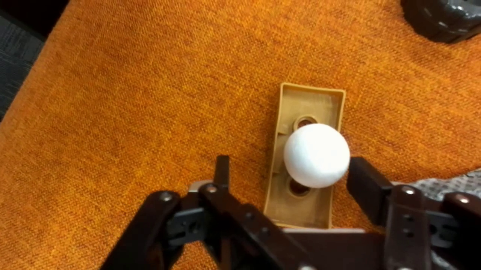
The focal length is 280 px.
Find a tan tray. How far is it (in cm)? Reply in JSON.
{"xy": [310, 101], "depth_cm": 18.6}
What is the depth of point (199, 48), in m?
0.197
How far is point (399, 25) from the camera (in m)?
0.191
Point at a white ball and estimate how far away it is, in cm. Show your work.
Position in the image: (316, 156)
Edges: (309, 123), (323, 188)
Apparent size = sqrt((323 - 309)^2 + (188 - 123)^2) = 66 px
Physical size ≈ 3.8 cm
Distance from the camera = focal length * physical size / apparent size = 280 * 3.8 / 66 = 16.1 cm
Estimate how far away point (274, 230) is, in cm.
8.8
